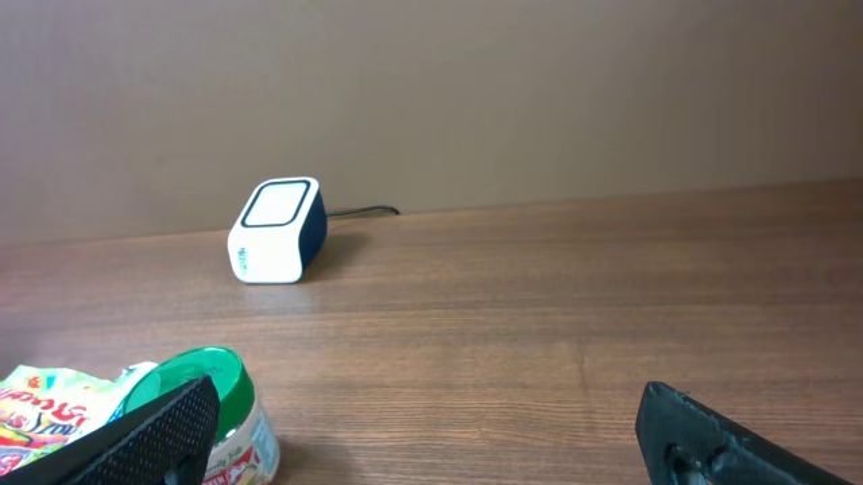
**gripper to the jar move?? left right up down fwd back**
left: 0.101 metres, then down: 0.137 metres, then forward: 0.096 metres

**how to center the jaws on the packet? left or right, up or down, how much**
left: 0.280 metres, then down: 0.177 metres

**Distance the end effector must still advance to come level with the packet?**
0.173 metres

